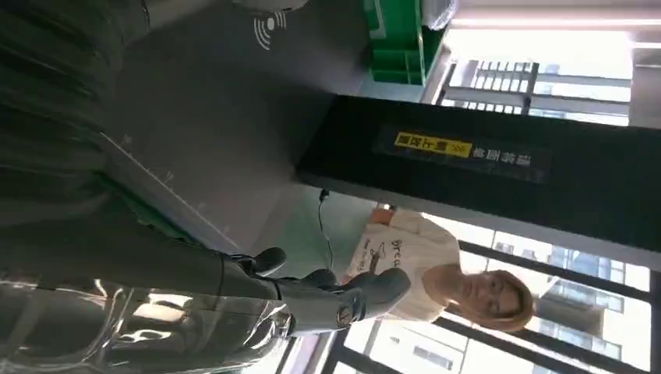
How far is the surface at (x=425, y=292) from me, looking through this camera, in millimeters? 1124
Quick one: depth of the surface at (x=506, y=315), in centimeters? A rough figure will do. 94
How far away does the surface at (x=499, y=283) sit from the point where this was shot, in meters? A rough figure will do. 0.98
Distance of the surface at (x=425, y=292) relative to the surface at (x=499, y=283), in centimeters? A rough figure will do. 24
